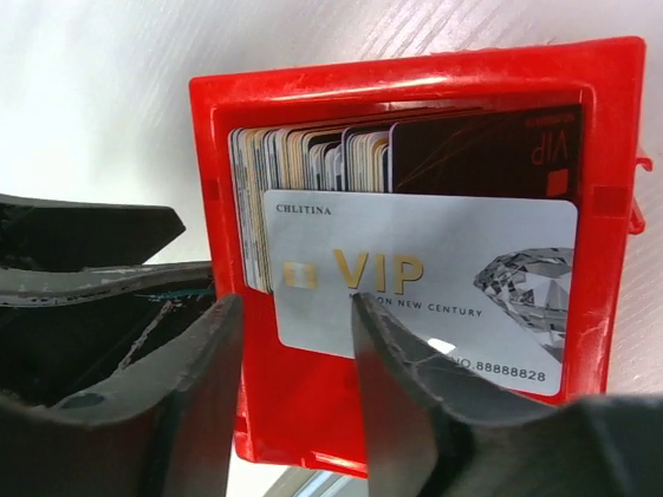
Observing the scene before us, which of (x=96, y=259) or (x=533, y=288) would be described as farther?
(x=96, y=259)

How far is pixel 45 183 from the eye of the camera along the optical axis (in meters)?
0.310

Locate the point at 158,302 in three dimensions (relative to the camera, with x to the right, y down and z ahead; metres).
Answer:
(-0.056, 0.018, 0.163)

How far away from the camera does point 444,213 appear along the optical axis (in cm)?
13.6

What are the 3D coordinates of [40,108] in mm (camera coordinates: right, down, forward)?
(-173, -84, 292)

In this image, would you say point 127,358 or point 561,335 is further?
point 127,358

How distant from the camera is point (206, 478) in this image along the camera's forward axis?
89mm

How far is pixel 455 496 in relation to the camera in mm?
58

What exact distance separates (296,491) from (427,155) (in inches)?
9.07

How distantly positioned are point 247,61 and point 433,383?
7.40 inches

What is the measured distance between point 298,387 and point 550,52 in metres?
0.150

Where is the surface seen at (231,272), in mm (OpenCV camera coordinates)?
(-34, 8, 169)

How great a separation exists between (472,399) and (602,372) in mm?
74

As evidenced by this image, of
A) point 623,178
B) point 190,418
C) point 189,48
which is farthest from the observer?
point 189,48

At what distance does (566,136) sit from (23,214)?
18.8 cm

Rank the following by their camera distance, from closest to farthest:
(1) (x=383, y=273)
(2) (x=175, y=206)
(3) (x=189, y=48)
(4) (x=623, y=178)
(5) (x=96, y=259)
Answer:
1. (4) (x=623, y=178)
2. (1) (x=383, y=273)
3. (5) (x=96, y=259)
4. (3) (x=189, y=48)
5. (2) (x=175, y=206)

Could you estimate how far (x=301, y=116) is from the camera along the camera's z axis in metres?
0.147

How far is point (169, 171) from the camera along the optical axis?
0.266 m

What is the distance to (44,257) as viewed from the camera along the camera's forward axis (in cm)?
20.1

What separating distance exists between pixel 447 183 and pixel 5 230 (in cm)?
16.5

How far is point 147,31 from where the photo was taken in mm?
246

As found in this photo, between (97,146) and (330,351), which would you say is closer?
(330,351)

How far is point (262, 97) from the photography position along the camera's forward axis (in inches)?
5.72
